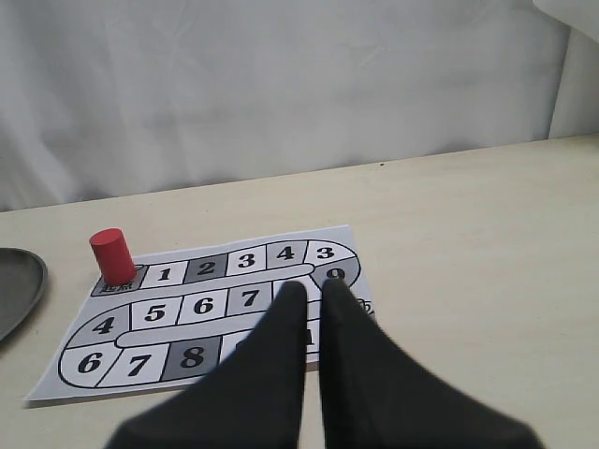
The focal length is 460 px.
Guess how far the point at (536, 315) is from the lens. (Unit: metres) No need to be exact.
0.40
Please compare the point at (203, 302) and the point at (151, 219) and say which is nearer to the camera.
point at (203, 302)
need distance the point at (203, 302) to the point at (57, 324)
(Unit: metres) No need to be exact.
0.15
